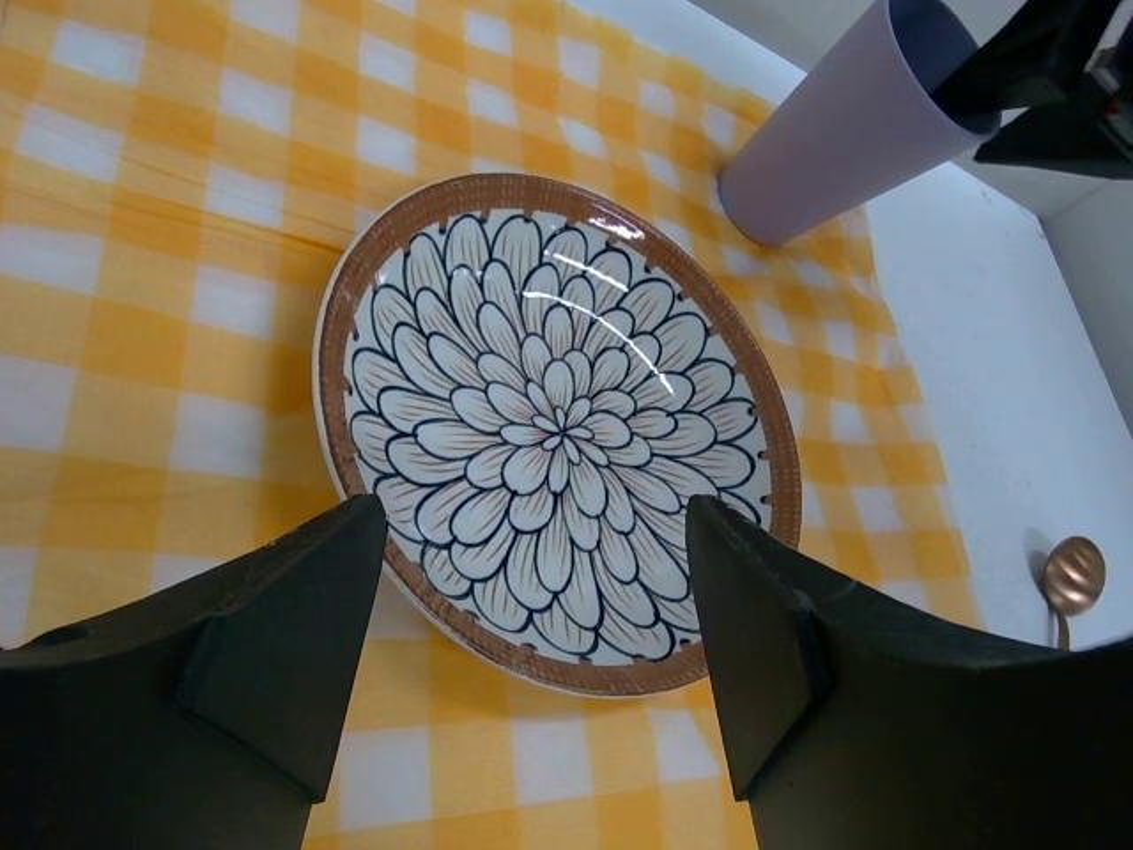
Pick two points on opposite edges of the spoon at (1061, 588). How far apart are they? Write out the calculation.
Actual size ≈ 3.6 cm
Opposite edges: (1041, 578), (1092, 604)
Size in the image = √((1092 − 1041)² + (604 − 578)²) = 57 px
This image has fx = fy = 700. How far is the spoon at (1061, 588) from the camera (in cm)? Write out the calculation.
Depth = focal length × actual size / size in the image = 700 × 3.6 / 57 = 44.2 cm
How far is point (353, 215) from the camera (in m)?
0.267
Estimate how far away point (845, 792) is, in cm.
7.1
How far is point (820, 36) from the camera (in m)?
0.561
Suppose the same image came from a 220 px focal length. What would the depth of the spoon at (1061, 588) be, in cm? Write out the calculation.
Depth = focal length × actual size / size in the image = 220 × 3.6 / 57 = 13.9 cm
